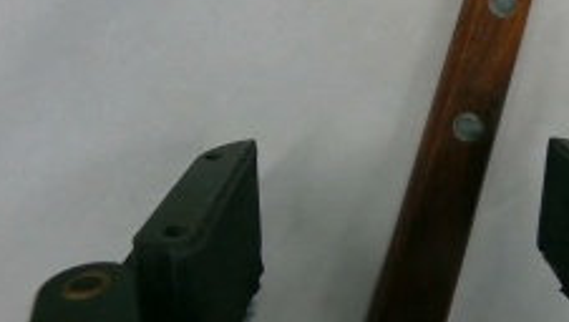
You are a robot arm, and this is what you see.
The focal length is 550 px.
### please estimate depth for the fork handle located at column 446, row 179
96 mm.

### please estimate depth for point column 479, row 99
95 mm.

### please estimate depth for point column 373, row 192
120 mm.

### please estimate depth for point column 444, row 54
117 mm.

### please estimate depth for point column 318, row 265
121 mm.

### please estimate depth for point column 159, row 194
124 mm.

